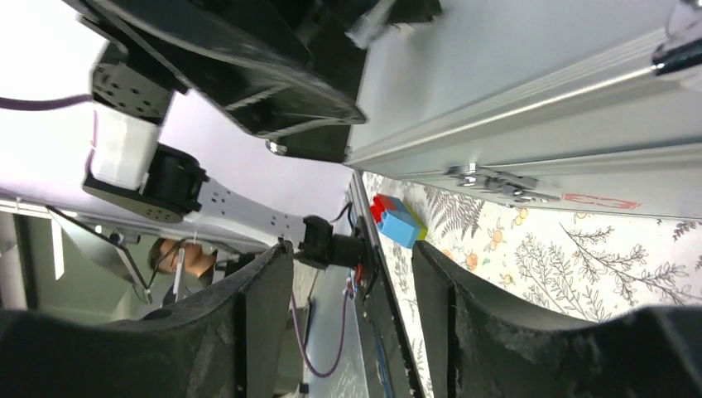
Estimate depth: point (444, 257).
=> Approximately 12.0 centimetres
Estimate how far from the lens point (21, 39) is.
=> Approximately 69.9 centimetres
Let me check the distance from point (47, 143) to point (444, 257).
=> Approximately 102.8 centimetres
